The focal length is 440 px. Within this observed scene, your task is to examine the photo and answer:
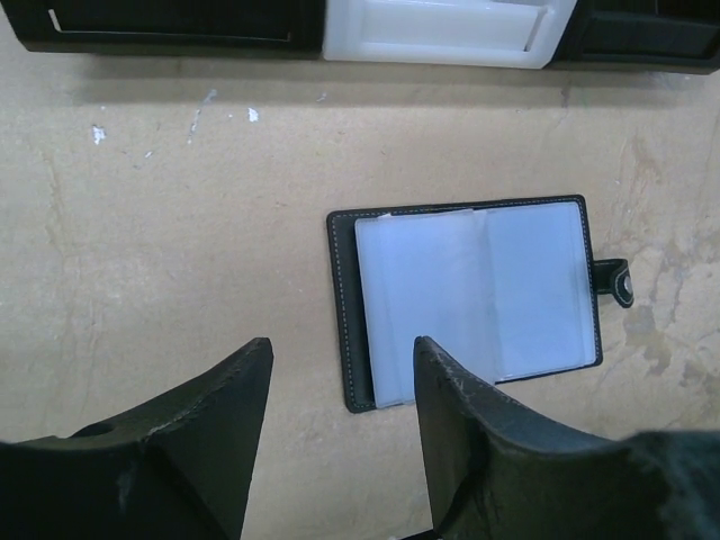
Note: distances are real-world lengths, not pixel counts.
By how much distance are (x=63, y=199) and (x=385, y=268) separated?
0.152 metres

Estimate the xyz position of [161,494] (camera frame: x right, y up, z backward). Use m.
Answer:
(-0.031, -0.034, -0.066)

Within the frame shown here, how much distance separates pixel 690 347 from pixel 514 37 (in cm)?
22.7

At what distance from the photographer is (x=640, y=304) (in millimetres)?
276

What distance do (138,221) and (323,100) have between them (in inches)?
4.30

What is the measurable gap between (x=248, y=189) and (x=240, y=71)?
0.195ft

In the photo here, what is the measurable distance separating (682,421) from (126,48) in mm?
373

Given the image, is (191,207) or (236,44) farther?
(191,207)

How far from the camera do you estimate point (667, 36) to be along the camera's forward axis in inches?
9.40

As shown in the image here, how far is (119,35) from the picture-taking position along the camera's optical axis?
0.557 feet

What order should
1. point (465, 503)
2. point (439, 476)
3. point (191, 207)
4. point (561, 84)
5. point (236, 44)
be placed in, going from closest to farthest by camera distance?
point (465, 503) → point (439, 476) → point (236, 44) → point (191, 207) → point (561, 84)

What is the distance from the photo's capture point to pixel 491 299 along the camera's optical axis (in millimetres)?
239

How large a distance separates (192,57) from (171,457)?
20.3 cm

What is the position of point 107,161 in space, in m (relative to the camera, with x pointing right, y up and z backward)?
(-0.120, 0.052, -0.201)

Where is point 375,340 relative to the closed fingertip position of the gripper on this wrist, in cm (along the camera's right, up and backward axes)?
(1.3, -0.9, -7.2)

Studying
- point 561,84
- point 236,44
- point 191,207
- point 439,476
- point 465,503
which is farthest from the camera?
point 561,84

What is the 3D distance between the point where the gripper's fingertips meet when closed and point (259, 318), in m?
0.081

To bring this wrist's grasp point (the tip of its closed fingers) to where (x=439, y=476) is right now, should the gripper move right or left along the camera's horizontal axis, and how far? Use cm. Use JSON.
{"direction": "right", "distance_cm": 2.5}

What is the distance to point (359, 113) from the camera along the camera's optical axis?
232 mm

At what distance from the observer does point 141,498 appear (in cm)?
6.0

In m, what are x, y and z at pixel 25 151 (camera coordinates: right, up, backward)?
(-0.151, 0.054, -0.192)

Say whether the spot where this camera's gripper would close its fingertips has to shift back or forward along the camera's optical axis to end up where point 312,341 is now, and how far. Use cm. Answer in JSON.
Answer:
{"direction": "forward", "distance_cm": 7.4}

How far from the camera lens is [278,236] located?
0.720ft

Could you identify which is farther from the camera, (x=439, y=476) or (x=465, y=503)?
(x=439, y=476)

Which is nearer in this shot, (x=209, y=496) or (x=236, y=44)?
(x=209, y=496)

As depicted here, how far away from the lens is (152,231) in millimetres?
205

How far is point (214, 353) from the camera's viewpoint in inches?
8.28
